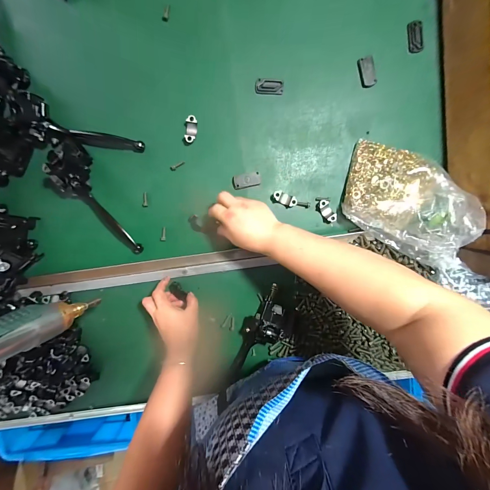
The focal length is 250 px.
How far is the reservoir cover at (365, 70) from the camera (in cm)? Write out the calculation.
Edge pixels: (363, 57), (370, 87)
Physical span ≈ 5.4 cm
Span in the image = √((370 - 363)² + (87 - 57)²) = 31 px
Depth = focal length · physical span / span in the image = 250 · 5.4 / 31 = 43.5 cm
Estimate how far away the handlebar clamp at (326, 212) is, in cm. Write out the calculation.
Edge pixels: (319, 199), (333, 222)
Physical span ≈ 5.0 cm
Span in the image = √((333 - 319)² + (222 - 199)²) = 27 px
Depth = focal length · physical span / span in the image = 250 · 5.0 / 27 = 46.3 cm
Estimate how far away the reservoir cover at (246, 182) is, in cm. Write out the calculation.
Edge pixels: (232, 183), (261, 177)
Physical span ≈ 5.3 cm
Span in the image = √((261 - 232)² + (183 - 177)²) = 30 px
Depth = focal length · physical span / span in the image = 250 · 5.3 / 30 = 44.2 cm
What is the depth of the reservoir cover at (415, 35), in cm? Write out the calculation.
Edge pixels: (414, 20), (416, 53)
Physical span ≈ 5.7 cm
Span in the image = √((416 - 414)² + (53 - 20)²) = 33 px
Depth = focal length · physical span / span in the image = 250 · 5.7 / 33 = 43.2 cm
